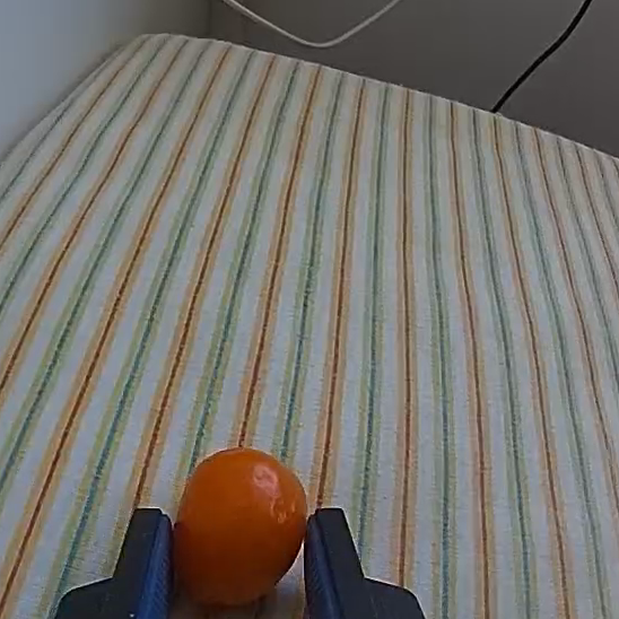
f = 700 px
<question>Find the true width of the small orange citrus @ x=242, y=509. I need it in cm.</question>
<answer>2.1</answer>
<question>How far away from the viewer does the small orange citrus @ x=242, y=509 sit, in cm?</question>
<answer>10.9</answer>
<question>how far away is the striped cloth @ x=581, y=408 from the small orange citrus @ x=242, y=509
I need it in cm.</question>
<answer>10.3</answer>
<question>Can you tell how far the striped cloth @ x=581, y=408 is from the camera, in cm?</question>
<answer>16.3</answer>
